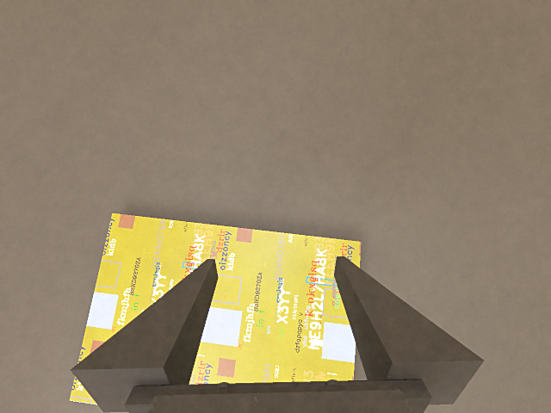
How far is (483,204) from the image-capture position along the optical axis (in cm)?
18.7

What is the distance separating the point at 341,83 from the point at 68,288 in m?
0.321

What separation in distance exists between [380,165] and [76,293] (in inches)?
11.83

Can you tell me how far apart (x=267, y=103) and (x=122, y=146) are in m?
0.149

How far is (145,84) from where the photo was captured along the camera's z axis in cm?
21.2

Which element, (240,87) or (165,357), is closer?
(165,357)

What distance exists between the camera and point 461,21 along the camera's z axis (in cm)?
21.5

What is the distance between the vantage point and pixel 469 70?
0.207 meters

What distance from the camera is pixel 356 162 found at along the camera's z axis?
7.70 inches

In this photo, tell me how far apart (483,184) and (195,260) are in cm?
26.9

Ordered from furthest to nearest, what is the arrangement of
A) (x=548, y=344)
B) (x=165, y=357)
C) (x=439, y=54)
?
(x=439, y=54) > (x=548, y=344) > (x=165, y=357)

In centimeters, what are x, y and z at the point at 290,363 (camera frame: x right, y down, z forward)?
(1.2, 12.4, 16.3)

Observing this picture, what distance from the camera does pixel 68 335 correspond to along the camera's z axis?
0.179 meters

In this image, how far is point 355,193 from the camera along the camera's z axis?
0.191 meters

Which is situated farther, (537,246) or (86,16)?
(86,16)

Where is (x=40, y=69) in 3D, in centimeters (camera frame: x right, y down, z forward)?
(-24.9, -14.5, 21.8)

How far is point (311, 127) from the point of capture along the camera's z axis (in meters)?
0.202

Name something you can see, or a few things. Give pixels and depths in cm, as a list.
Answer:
- book (252,304): 17.0 cm
